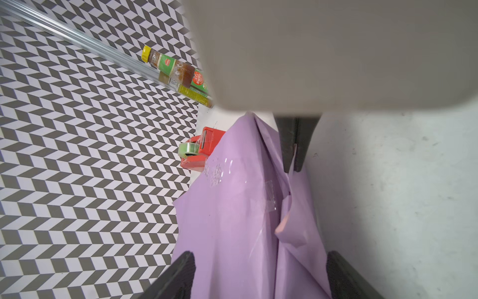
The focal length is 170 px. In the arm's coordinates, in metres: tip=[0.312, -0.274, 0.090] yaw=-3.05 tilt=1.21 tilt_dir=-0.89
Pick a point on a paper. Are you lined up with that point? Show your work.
Paper: pixel (232, 220)
Going straight down, the gripper lands at: (258, 255)
Offset right in the image ≈ -0.022 m
Offset up in the image ≈ 0.019 m
Image right, in the arm's axes = (cos(yaw), sin(yaw)) = (cos(-3.05), sin(-3.05)) = (-0.996, -0.091)
Image up, in the arm's axes = (-sin(yaw), cos(yaw)) = (0.091, -0.996)
Move = offset right * image right + offset up * image up = -0.022 * (-0.996, -0.091) + 0.019 * (0.091, -0.996) = (0.024, -0.017) m
New position = tip + move = (0.312, -0.274) + (0.024, -0.017) = (0.336, -0.291) m
Length of the move = sqrt(0.024^2 + (-0.017)^2) = 0.029 m
Lined up (within 0.02 m)? 0.029 >= 0.02, so no
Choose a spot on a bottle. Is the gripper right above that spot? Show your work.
Bottle: pixel (185, 70)
Going straight down, the gripper lands at: (258, 255)
Offset right in the image ≈ -0.251 m
Offset up in the image ≈ 0.366 m
Image right, in the arm's axes = (cos(yaw), sin(yaw)) = (cos(-3.05), sin(-3.05)) = (-0.996, -0.091)
Image up, in the arm's axes = (-sin(yaw), cos(yaw)) = (0.091, -0.996)
Move = offset right * image right + offset up * image up = -0.251 * (-0.996, -0.091) + 0.366 * (0.091, -0.996) = (0.283, -0.342) m
New position = tip + move = (0.312, -0.274) + (0.283, -0.342) = (0.595, -0.616) m
Length of the move = sqrt(0.283^2 + (-0.342)^2) = 0.444 m
Lined up (within 0.02 m)? 0.444 >= 0.02, so no
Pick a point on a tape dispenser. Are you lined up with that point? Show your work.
Tape dispenser: pixel (209, 140)
Going straight down, the gripper lands at: (258, 255)
Offset right in the image ≈ -0.171 m
Offset up in the image ≈ 0.160 m
Image right, in the arm's axes = (cos(yaw), sin(yaw)) = (cos(-3.05), sin(-3.05)) = (-0.996, -0.091)
Image up, in the arm's axes = (-sin(yaw), cos(yaw)) = (0.091, -0.996)
Move = offset right * image right + offset up * image up = -0.171 * (-0.996, -0.091) + 0.160 * (0.091, -0.996) = (0.185, -0.144) m
New position = tip + move = (0.312, -0.274) + (0.185, -0.144) = (0.497, -0.418) m
Length of the move = sqrt(0.185^2 + (-0.144)^2) = 0.234 m
Lined up (within 0.02 m)? 0.234 >= 0.02, so no
